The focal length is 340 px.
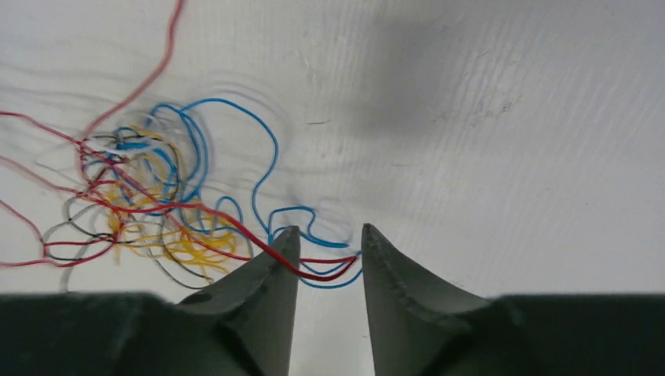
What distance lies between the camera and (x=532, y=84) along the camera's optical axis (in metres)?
0.16

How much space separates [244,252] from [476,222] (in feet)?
0.53

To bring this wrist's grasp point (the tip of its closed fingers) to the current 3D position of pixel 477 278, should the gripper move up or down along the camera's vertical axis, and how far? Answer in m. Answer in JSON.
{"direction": "down", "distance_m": 0.038}

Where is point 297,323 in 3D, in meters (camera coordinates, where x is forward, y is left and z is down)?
(0.279, 0.029, 0.110)

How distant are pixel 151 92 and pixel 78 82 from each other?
54mm

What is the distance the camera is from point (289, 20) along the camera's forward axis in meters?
0.17

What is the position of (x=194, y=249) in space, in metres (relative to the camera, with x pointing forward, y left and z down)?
(0.264, 0.108, 0.046)

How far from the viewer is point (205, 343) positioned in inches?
1.91

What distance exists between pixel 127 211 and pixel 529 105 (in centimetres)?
27.9

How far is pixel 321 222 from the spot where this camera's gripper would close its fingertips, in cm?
7.4

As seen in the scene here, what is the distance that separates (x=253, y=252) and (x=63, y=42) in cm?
17.8

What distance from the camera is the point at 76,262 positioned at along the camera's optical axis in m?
0.31

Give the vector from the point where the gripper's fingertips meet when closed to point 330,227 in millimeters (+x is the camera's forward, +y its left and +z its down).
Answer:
(74, 0, 6)

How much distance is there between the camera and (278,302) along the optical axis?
0.10 meters

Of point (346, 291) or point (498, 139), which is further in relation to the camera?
point (346, 291)

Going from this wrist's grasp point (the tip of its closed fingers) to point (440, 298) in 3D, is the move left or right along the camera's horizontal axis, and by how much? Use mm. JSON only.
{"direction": "right", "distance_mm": 24}

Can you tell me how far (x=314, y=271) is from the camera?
246mm

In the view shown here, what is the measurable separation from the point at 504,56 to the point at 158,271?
0.971ft

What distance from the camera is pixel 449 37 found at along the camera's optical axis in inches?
6.13

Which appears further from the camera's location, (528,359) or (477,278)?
(477,278)

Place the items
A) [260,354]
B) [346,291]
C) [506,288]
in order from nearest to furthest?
1. [260,354]
2. [506,288]
3. [346,291]

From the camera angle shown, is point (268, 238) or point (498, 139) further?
point (268, 238)

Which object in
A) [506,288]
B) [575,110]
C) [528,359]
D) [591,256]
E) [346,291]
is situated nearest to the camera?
[528,359]

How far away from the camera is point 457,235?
0.20 m

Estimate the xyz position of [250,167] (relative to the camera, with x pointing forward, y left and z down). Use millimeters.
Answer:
(215, 53, -15)

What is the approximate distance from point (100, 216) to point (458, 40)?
11.32 inches

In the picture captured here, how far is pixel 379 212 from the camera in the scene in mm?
209
